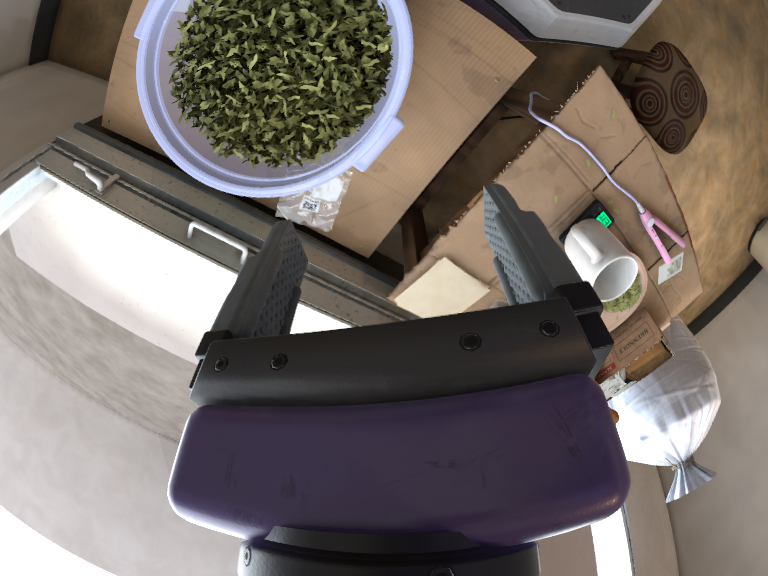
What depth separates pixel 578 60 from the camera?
1.710 ft

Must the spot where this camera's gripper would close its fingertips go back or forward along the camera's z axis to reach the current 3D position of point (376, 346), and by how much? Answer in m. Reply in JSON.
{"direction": "back", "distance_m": 0.085}

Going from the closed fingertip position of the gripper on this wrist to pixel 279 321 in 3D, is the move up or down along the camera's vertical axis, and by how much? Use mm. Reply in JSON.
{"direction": "down", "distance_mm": 46}

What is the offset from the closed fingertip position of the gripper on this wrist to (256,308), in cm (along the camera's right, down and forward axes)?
(-4.8, 3.9, -4.8)

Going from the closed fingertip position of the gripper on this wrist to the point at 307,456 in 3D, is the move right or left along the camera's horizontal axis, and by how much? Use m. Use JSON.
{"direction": "left", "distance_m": 0.016}

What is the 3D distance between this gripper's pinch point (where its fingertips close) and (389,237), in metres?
0.656

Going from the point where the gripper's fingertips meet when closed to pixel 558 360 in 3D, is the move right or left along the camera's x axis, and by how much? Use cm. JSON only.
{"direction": "right", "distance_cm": 3.2}

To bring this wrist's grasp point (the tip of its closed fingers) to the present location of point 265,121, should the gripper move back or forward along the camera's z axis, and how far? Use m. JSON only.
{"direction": "forward", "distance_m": 0.162}

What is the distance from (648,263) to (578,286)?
58.5 cm

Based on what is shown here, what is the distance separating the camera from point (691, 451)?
51.4cm

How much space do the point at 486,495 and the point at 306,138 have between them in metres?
0.369

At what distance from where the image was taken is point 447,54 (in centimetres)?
36.7

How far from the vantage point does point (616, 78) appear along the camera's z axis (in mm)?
473

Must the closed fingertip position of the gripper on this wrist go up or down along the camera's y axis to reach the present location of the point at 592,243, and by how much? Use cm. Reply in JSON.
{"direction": "up", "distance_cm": 2.2}

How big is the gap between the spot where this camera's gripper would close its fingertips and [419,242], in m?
0.450

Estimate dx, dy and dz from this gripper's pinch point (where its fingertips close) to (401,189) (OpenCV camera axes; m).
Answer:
(0.029, -0.144, 0.381)

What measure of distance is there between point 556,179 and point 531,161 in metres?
0.049

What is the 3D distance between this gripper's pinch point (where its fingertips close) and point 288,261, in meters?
0.052

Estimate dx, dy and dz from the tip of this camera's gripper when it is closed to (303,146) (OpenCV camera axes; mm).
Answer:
(-103, -145, 197)

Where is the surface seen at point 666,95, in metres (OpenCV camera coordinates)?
(0.594, -0.405, 0.356)
